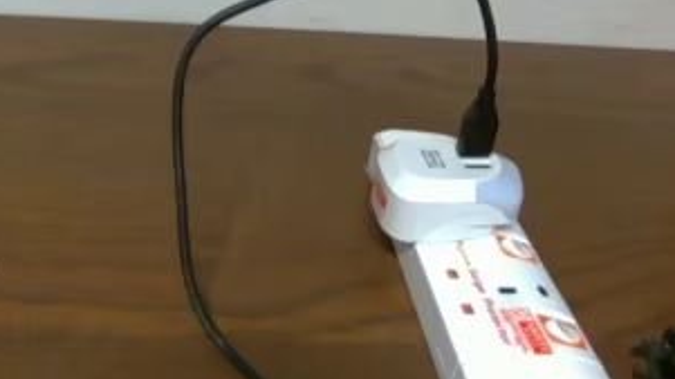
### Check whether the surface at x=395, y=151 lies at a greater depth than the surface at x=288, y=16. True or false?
False

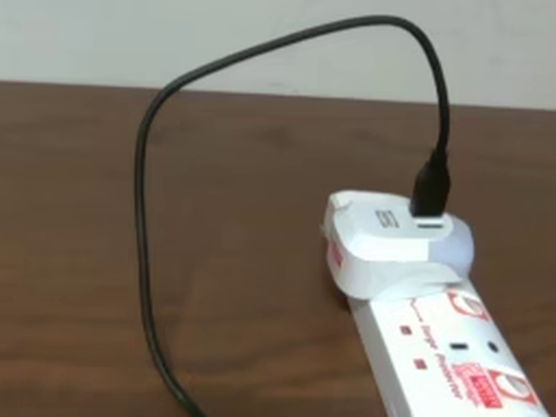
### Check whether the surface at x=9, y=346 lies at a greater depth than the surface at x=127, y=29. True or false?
False

